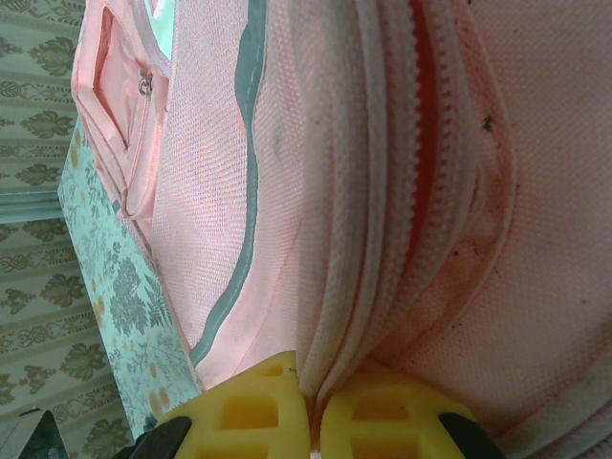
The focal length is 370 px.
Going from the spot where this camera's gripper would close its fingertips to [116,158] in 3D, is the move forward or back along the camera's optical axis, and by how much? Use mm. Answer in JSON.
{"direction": "forward", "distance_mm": 183}

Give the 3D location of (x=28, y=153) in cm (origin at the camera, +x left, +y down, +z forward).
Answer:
(47.7, -12.9, 62.7)

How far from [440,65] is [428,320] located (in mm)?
48

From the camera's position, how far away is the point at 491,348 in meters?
0.072

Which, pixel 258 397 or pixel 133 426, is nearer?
pixel 258 397

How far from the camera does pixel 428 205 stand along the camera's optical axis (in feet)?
0.209

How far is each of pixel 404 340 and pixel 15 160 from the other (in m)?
0.769

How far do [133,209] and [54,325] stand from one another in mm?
568

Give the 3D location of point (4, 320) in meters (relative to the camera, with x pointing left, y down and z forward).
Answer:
(0.520, 0.156, 0.631)

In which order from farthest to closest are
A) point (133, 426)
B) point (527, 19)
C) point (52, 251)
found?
point (52, 251) > point (133, 426) > point (527, 19)

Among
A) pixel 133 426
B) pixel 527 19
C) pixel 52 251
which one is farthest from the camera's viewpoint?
pixel 52 251

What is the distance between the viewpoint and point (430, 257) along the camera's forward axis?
6.7 centimetres

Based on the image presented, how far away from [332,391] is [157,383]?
496mm

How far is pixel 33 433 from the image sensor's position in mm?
164

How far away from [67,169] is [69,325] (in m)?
0.287

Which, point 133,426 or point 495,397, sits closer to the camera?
point 495,397

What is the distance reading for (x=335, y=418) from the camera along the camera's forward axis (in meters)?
0.062

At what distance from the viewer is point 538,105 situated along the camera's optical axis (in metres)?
0.062

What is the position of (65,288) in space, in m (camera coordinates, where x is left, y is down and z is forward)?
(0.467, 0.113, 0.710)

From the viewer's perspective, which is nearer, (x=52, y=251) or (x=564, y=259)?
(x=564, y=259)

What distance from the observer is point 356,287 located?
0.208 feet

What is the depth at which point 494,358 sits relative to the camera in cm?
7.2

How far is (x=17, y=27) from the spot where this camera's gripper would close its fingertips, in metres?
0.568

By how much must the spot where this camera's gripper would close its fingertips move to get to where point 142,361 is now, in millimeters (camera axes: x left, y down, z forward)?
(230, 148, 419)

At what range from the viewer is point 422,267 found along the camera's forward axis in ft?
0.220

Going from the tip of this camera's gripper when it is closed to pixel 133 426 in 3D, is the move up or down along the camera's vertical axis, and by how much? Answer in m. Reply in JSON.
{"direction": "down", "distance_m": 0.277}

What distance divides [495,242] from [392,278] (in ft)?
0.068
